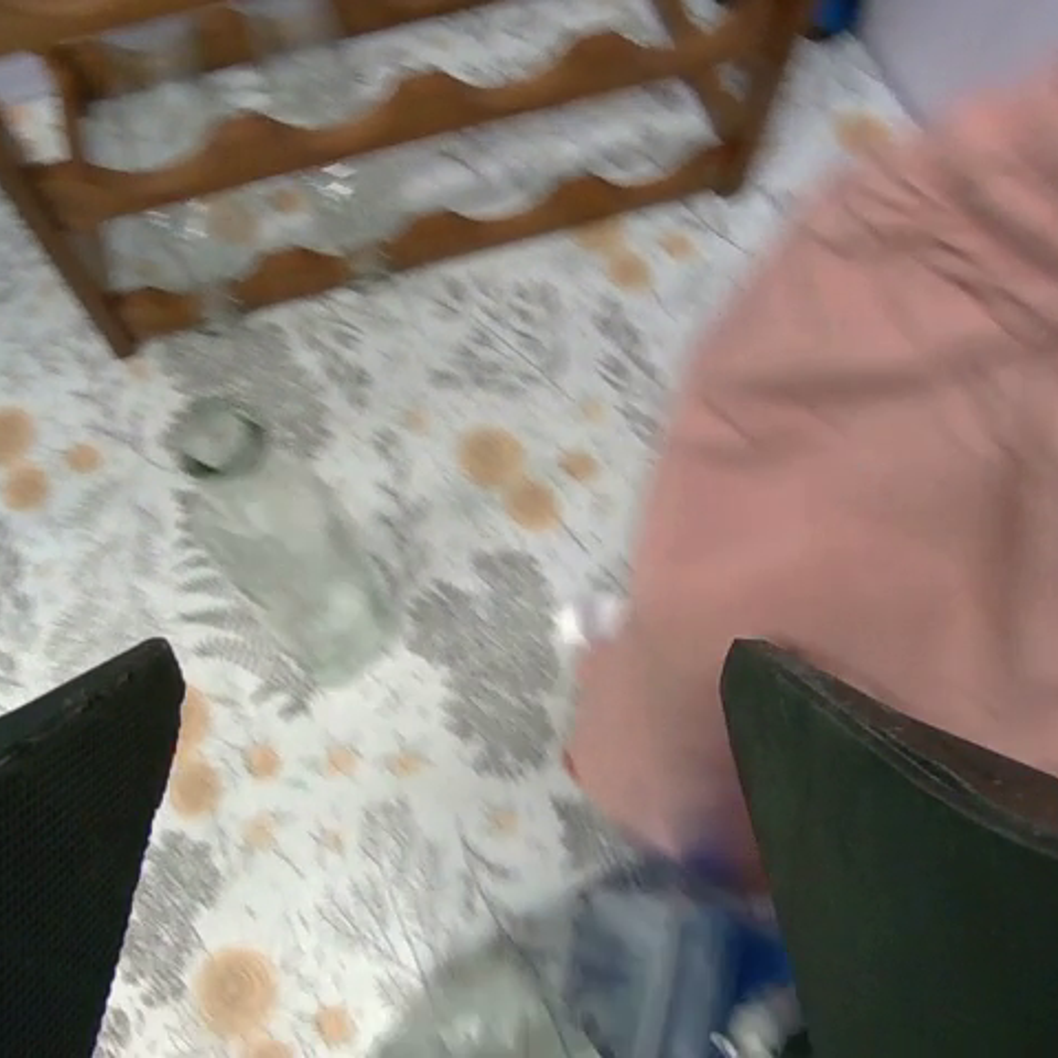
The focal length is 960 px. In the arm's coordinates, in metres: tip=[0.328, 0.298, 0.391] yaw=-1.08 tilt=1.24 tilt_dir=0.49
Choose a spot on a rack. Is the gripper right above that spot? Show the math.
Rack: at (71, 197)
Spot straight below the gripper: (472, 828)
Error right in the image ≈ -0.203 m
Error up in the image ≈ 0.300 m
Image right, in the arm's axes = (cos(yaw), sin(yaw)) = (cos(-1.08), sin(-1.08)) = (0.471, -0.882)
Image up, in the arm's axes = (-sin(yaw), cos(yaw)) = (0.882, 0.471)
Move = error right × image right + error up × image up = -0.203 × (0.471, -0.882) + 0.300 × (0.882, 0.471) = (0.169, 0.320) m
New position = tip + move = (0.328, 0.298) + (0.169, 0.320) = (0.497, 0.618) m
Length of the move = √(0.169² + 0.320²) = 0.362 m
Lined up (within 0.02 m)? 0.362 ≥ 0.02, so no
